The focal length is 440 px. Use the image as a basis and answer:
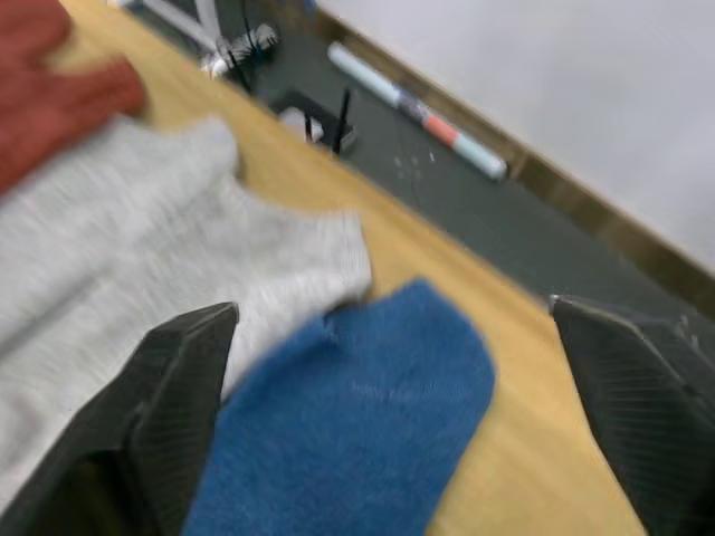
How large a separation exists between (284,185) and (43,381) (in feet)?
0.444

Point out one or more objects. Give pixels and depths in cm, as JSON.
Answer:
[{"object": "blue sock", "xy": [352, 441], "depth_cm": 15.9}]

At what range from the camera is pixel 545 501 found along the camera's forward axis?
15.8cm

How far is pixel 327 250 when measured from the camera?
200 mm

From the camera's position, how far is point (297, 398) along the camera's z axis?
16.5cm

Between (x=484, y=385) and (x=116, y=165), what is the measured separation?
0.670 feet

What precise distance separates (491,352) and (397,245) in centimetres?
6.6

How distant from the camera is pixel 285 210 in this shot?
21.3 cm

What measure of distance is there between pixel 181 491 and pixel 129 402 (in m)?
0.020

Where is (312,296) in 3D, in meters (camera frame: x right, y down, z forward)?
(-0.021, 0.014, 0.189)

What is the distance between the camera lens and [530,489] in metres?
0.160

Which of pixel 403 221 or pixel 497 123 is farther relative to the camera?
pixel 497 123

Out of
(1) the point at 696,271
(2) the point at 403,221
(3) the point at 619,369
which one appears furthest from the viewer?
(1) the point at 696,271

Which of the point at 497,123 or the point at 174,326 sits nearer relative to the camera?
the point at 174,326

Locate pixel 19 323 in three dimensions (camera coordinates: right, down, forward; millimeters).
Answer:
(-140, 24, 176)

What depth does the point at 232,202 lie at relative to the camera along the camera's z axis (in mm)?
213

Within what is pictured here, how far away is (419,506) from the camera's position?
151mm

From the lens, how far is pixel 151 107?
249 mm
